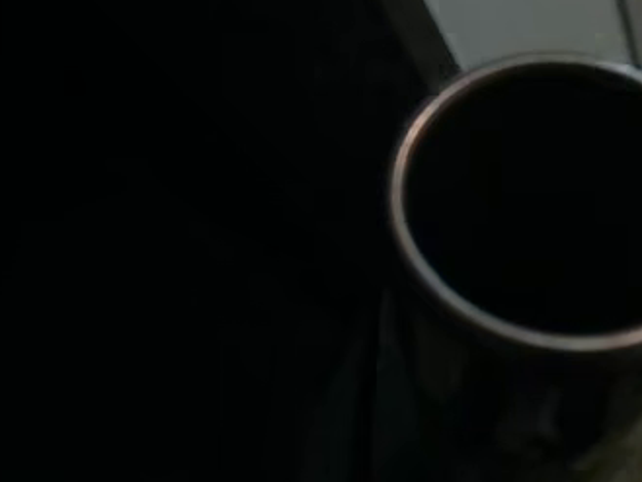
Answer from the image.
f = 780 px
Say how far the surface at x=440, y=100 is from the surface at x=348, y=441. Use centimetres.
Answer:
3.2
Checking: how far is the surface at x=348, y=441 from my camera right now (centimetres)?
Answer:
7.2
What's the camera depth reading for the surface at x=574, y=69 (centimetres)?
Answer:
5.9
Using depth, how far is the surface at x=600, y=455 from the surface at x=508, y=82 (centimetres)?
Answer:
3.1
